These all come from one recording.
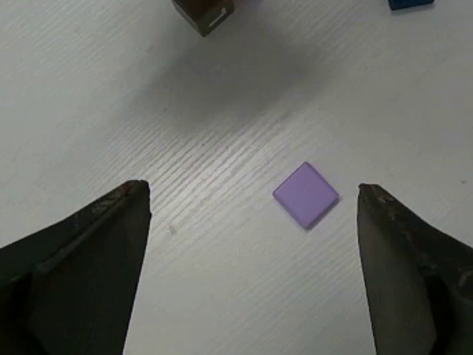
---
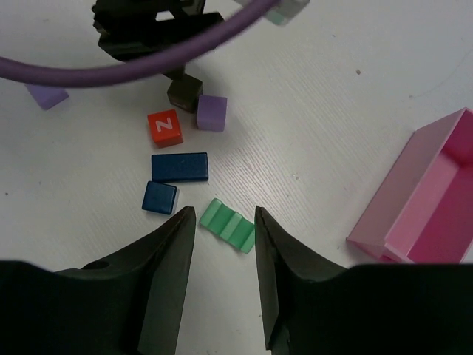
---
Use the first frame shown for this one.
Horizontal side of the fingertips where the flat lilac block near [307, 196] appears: right
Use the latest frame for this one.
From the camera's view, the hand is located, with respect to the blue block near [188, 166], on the right.
